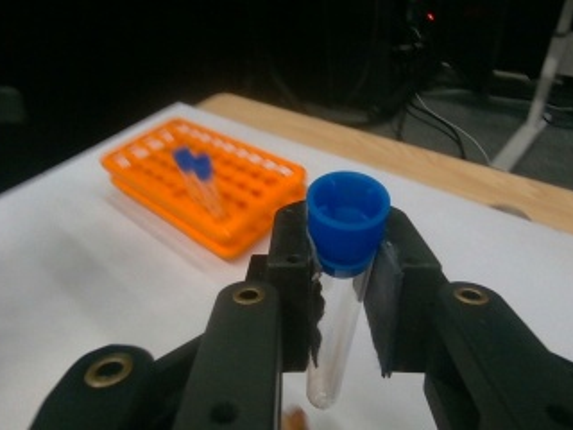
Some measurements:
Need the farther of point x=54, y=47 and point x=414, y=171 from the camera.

point x=54, y=47

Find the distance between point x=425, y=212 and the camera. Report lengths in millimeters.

407 mm

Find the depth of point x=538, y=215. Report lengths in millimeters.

407 mm

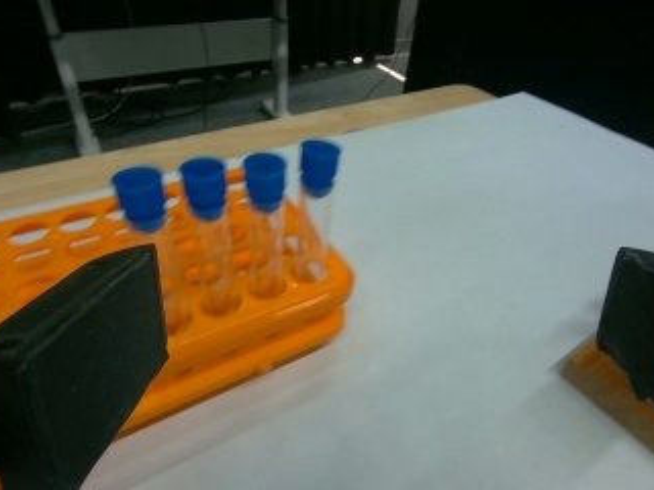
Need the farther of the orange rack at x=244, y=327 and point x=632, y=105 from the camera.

point x=632, y=105

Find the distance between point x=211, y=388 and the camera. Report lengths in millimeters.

202 mm

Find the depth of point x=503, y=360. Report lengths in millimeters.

242 mm

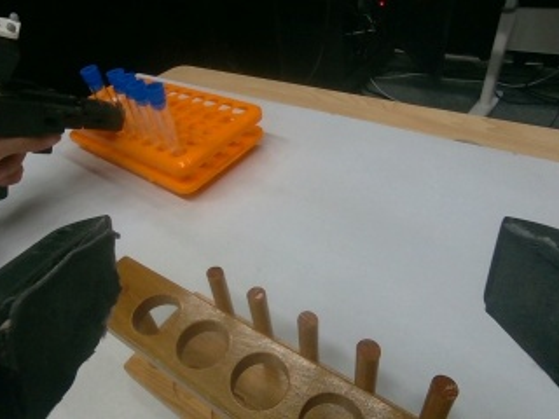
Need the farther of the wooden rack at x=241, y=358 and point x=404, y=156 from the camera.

point x=404, y=156

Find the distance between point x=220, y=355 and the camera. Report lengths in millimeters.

163 mm

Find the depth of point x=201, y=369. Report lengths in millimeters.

154 mm

